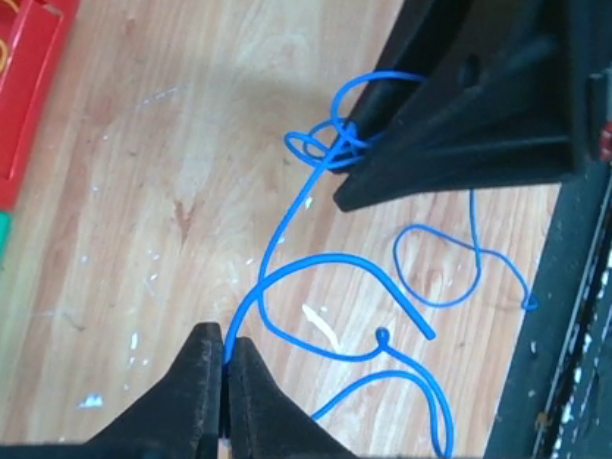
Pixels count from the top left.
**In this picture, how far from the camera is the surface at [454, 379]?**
approx. 372mm

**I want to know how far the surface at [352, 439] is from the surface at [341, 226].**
approx. 122mm

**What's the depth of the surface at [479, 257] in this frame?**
approx. 376mm

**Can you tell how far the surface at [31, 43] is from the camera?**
approx. 305mm

